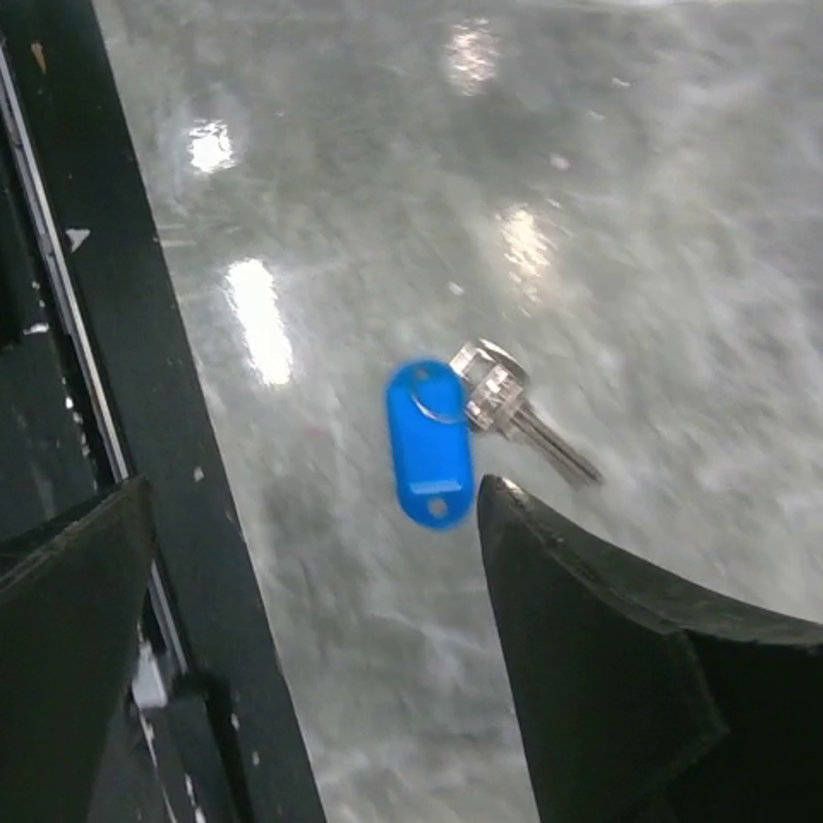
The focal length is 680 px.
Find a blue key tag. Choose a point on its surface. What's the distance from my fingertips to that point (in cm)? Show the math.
Where the fingertips would meet: at (312, 491), depth ≈ 14.9 cm
Blue key tag: at (424, 393), depth ≈ 19.1 cm
Ahead = object depth - fingertip depth = 19.1 - 14.9 = 4.2 cm
Right of the fingertips ≈ 3.0 cm
Down from the fingertips ≈ -2.3 cm
Distance = sqrt(ahead^2 + right^2 + down^2) = sqrt(4.2^2 + 3.0^2 + (-2.3)^2) = 5.7 cm
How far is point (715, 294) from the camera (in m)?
0.183
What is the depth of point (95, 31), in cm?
20.4
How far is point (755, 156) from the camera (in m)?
0.179
